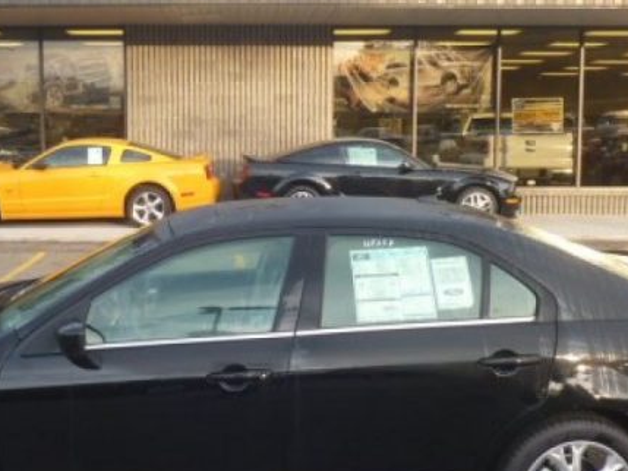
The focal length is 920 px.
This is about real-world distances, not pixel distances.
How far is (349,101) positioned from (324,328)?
13156 millimetres

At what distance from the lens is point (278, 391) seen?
11.6 feet

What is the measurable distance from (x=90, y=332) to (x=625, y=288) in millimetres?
2179

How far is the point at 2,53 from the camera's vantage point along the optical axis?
52.2ft

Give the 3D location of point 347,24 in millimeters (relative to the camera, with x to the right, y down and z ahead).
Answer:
(570, -3639, 15954)

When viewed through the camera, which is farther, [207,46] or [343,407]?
[207,46]

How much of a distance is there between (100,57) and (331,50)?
407cm

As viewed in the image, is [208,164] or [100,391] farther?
[208,164]

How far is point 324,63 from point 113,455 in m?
13.3

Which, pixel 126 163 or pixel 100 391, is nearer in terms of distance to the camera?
pixel 100 391

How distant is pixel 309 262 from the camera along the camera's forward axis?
3698 mm

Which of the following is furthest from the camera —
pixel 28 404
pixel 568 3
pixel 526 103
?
pixel 526 103

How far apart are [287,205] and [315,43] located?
12389mm

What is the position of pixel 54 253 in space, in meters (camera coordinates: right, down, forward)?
(-3.44, 0.24, 12.04)

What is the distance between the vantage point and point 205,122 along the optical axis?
16.2 metres

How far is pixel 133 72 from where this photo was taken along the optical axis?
16016 millimetres

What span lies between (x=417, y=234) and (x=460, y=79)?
13.2m

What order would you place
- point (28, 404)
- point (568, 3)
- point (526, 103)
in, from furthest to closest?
point (526, 103) > point (568, 3) > point (28, 404)

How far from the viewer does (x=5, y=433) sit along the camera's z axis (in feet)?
11.3

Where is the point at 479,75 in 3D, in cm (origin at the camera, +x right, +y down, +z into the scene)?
(290, -282, 1652)

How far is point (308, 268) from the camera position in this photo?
369 centimetres

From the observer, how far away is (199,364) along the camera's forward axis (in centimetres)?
351

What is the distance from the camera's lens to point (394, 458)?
12.0 ft
